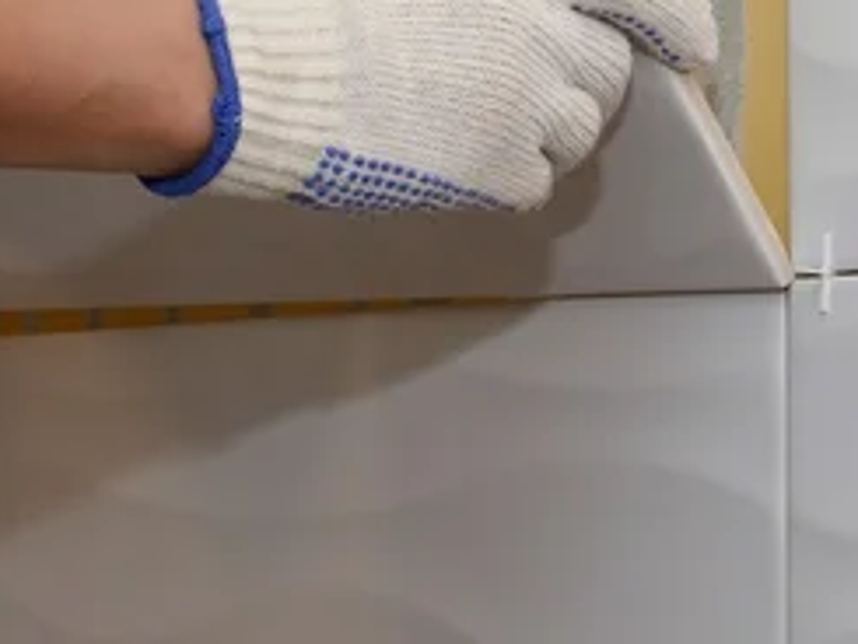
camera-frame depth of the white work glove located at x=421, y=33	1.189 meters
